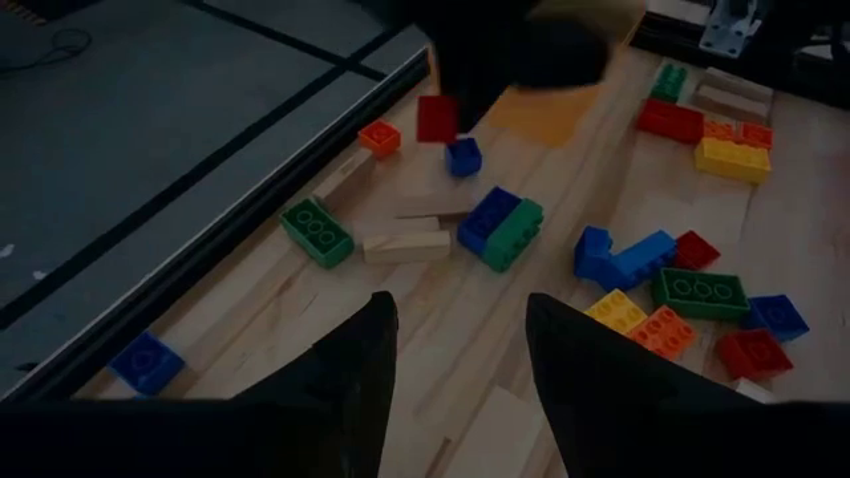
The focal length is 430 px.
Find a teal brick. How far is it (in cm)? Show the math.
Location: (518, 230)
Opposite edges: (488, 265), (538, 205)
Size in the image = sqrt((538 - 488)**2 + (265 - 205)**2) = 78 px
Physical size ~ 7.0 cm
Distance = focal length * physical size / size in the image = 430 * 7.0 / 78 = 38.6 cm
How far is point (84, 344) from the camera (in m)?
0.308
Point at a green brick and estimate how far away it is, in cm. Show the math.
Location: (314, 230)
Opposite edges: (303, 247), (332, 217)
Size in the image = sqrt((332 - 303)**2 + (247 - 217)**2) = 42 px
Physical size ~ 3.7 cm
Distance = focal length * physical size / size in the image = 430 * 3.7 / 42 = 37.9 cm
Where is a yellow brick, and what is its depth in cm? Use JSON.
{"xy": [615, 311], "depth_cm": 33.2}
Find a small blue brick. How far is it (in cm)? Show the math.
Location: (146, 364)
Opposite edges: (127, 345), (166, 384)
Size in the image = sqrt((166 - 127)**2 + (384 - 345)**2) = 55 px
Physical size ~ 3.9 cm
Distance = focal length * physical size / size in the image = 430 * 3.9 / 55 = 30.5 cm
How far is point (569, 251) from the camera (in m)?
0.390
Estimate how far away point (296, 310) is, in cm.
34.9
